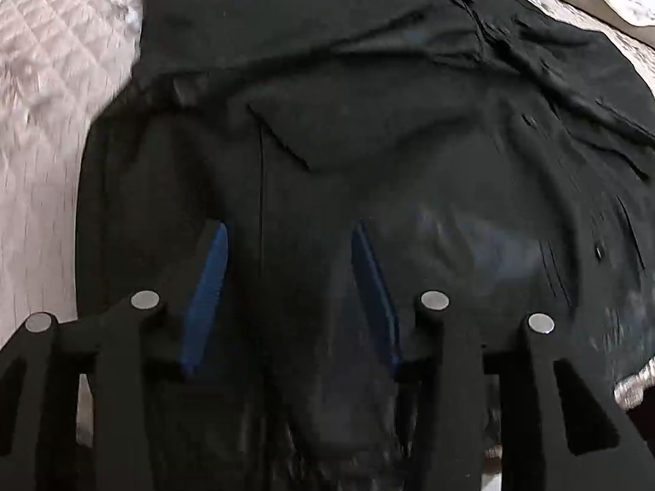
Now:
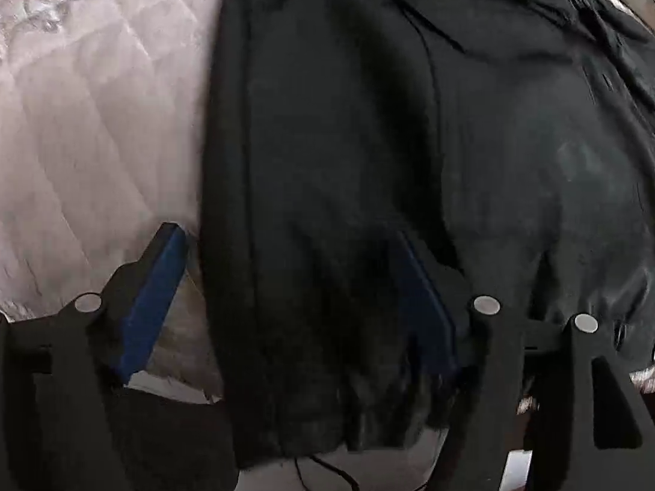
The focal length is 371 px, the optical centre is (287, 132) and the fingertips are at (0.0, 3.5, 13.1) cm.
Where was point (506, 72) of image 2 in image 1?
[372, 173]
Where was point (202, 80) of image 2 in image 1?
[76, 245]
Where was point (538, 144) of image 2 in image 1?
[396, 257]
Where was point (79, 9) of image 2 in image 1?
out of view
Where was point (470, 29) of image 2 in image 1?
[337, 128]
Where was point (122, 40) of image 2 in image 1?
[17, 214]
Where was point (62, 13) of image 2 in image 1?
out of view
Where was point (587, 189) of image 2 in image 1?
[470, 287]
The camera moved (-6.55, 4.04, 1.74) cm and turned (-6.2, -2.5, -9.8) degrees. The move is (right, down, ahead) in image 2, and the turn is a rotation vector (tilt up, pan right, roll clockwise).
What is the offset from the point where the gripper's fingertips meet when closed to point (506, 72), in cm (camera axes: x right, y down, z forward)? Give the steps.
In image 1: (372, 173)
Lens distortion: too large to triangulate
Depth ~ 16.2 cm
Right of the camera ~ 11.0 cm
Down from the camera ~ -3.0 cm
From the fingertips = (right, down, depth) - fingertips = (11.0, -3.0, 16.2) - (0.0, 3.5, 13.1) = (11.0, -6.5, 3.1) cm
Between the fingers? no
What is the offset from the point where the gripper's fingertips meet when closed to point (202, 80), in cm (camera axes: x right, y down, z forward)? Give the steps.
In image 1: (76, 245)
Lens distortion: too large to triangulate
Depth ~ 14.0 cm
Right of the camera = (x - centre x) * depth / focal length = (202 - 287) * 14.0 / 371 = -3.2 cm
Down from the camera = (y - centre y) * depth / focal length = (80 - 132) * 14.0 / 371 = -2.0 cm
From the fingertips = (right, down, depth) - fingertips = (-3.2, -2.0, 14.0) - (0.0, 3.5, 13.1) = (-3.2, -5.5, 0.9) cm
Between the fingers? no
